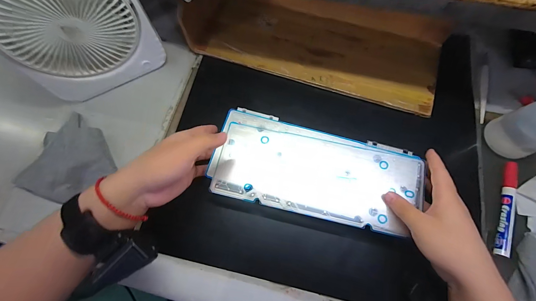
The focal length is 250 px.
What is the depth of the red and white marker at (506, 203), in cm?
35.2
